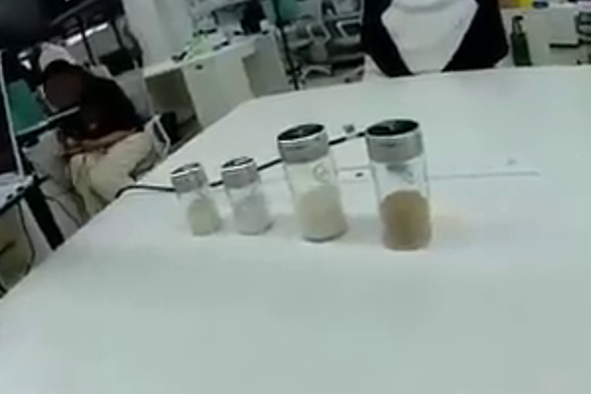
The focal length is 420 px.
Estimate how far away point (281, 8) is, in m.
3.499
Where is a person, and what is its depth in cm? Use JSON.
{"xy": [95, 111], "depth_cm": 215.8}
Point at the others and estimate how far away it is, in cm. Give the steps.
Position in the image: (315, 183)
Edge pixels: (298, 125), (325, 240)
Apparent size = sqrt((325 - 298)^2 + (240 - 125)^2) = 118 px
Real size: about 13.1 cm
Depth = focal length * real size / apparent size = 420 * 13.1 / 118 = 46.6 cm
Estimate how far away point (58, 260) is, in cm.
63.6
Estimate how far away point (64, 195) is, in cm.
214.3
